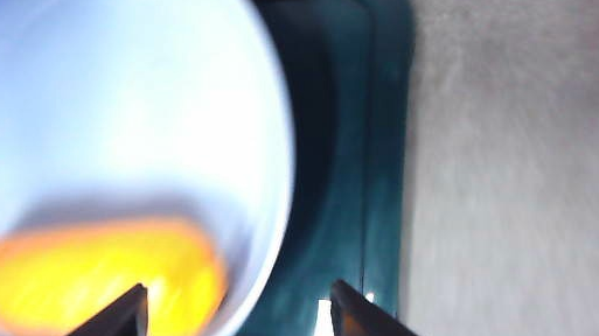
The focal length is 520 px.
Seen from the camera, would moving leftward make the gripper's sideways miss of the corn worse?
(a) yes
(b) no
(b) no
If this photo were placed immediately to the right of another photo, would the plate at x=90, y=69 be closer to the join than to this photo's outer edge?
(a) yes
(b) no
(a) yes
